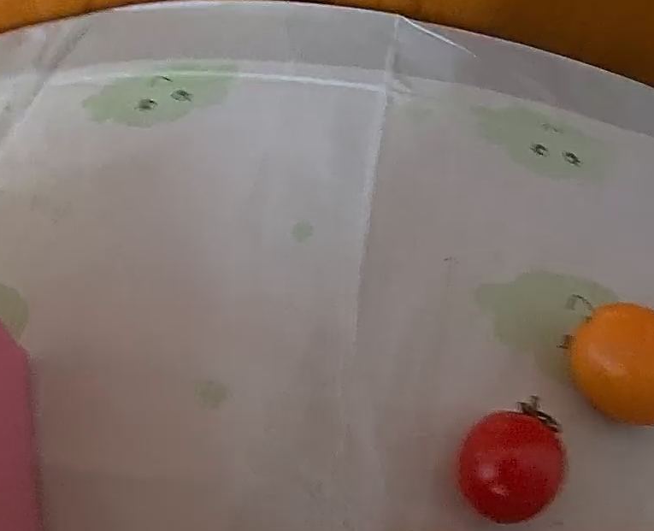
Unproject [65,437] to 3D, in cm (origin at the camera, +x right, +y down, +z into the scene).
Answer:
(-7.4, 4.0, 12.6)

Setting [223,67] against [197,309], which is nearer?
[197,309]

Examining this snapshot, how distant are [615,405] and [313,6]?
0.819 ft

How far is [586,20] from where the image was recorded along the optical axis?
0.27 m

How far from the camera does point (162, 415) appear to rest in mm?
132

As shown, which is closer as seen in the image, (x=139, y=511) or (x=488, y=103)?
(x=139, y=511)

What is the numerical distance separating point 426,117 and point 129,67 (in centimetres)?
14.0

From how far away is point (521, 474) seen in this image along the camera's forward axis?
0.359 feet

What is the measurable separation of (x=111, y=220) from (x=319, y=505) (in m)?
0.12

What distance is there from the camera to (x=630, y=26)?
0.26 meters

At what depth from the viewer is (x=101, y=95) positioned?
21.5 centimetres

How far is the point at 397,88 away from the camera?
223 mm

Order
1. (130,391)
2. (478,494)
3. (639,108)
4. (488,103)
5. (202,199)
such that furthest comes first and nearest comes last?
(639,108), (488,103), (202,199), (130,391), (478,494)

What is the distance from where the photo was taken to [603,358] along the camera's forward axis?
0.13m

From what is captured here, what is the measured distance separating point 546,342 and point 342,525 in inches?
3.34

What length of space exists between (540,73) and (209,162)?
173 millimetres

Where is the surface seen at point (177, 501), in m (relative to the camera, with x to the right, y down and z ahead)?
(-0.040, 0.055, 0.118)

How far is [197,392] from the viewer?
13.6 cm

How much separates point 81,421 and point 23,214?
9.0 centimetres

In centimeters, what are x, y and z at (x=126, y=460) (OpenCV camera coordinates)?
(-5.4, 4.6, 12.4)

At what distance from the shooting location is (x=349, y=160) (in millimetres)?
192

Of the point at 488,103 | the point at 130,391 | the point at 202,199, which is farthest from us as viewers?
the point at 488,103
